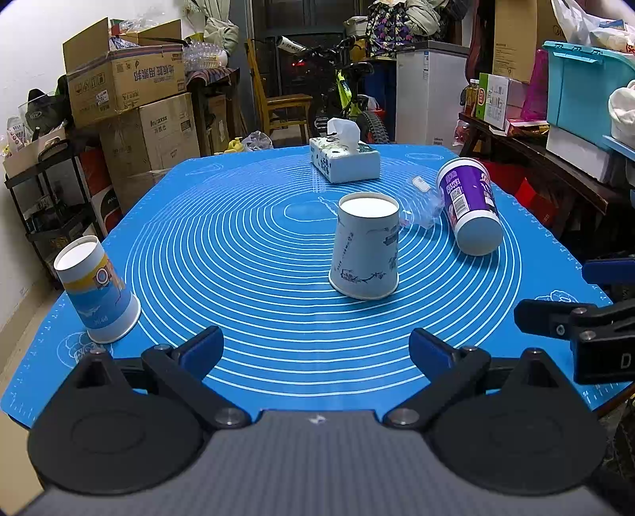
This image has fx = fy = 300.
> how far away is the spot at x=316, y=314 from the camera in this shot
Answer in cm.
About 23.7 cm
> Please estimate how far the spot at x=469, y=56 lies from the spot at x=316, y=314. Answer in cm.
About 139.9 cm
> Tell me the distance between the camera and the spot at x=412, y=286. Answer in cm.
About 25.8 cm
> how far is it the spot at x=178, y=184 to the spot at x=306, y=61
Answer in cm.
About 107.4 cm
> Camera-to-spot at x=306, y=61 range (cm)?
About 119.4 cm
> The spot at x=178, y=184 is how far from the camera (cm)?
About 51.7 cm
